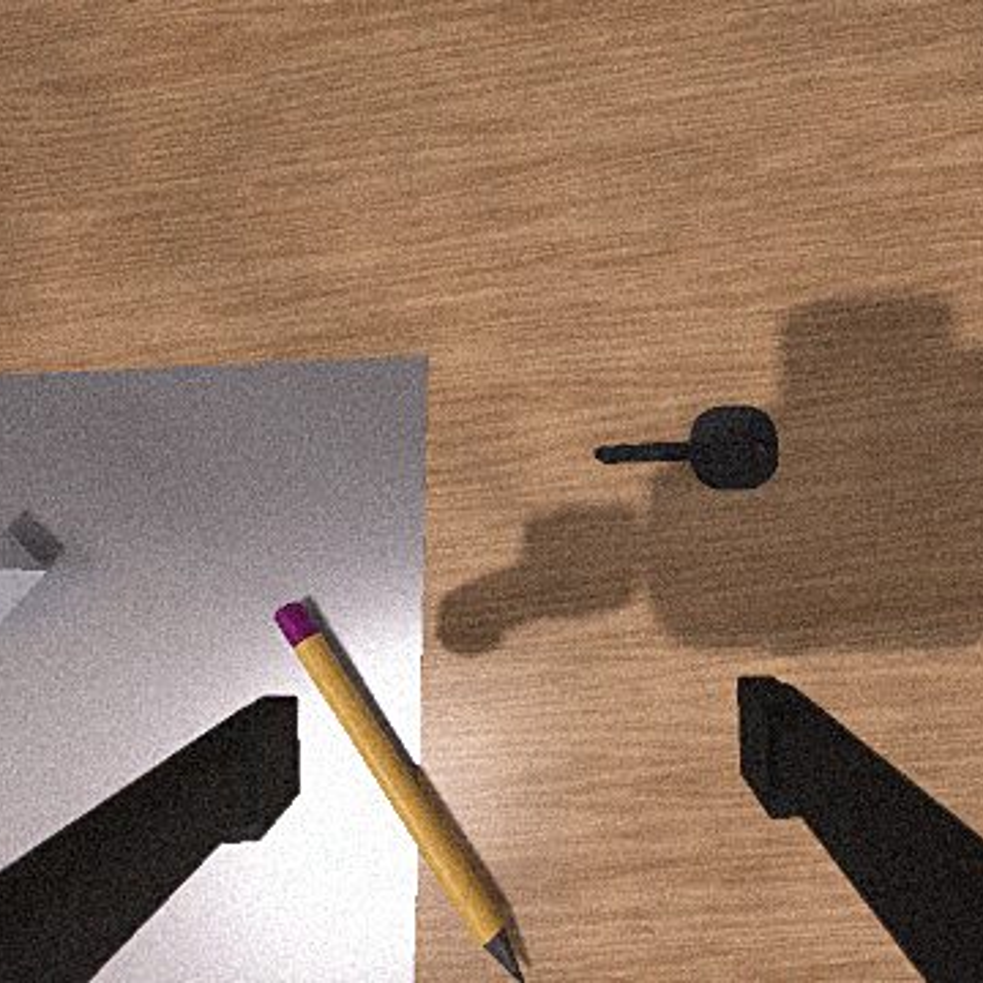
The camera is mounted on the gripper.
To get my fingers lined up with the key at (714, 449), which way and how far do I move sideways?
Lining my fingers up with the key at (714, 449) takes a sideways move of 0.058 m right.
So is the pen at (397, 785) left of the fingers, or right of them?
To bring the tool in line with the pen at (397, 785), nudge it left.
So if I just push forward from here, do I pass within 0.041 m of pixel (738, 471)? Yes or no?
no
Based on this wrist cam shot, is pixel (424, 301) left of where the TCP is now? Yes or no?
yes
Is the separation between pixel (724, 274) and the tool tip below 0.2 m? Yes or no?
yes
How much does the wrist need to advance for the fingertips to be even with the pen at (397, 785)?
In the pointing direction, the distance still to close between the jaws and the pen at (397, 785) is 0.055 m.
